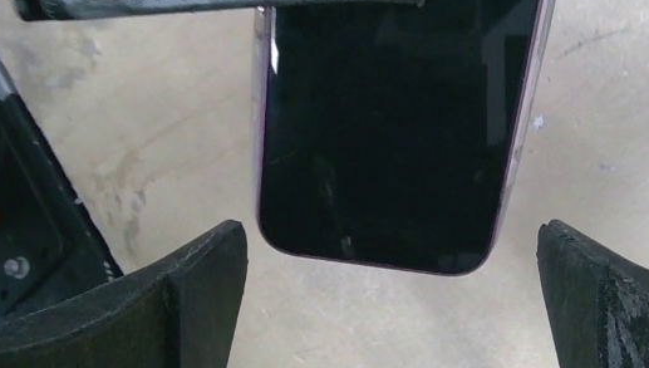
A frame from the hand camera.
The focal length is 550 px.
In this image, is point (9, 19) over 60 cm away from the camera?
no
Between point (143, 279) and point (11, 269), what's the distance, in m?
About 0.304 m apart.
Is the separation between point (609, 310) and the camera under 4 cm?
no
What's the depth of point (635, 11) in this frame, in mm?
226 mm or so.
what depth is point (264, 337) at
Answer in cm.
29.2 cm.
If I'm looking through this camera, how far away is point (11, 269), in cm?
It's about 36.4 cm away.
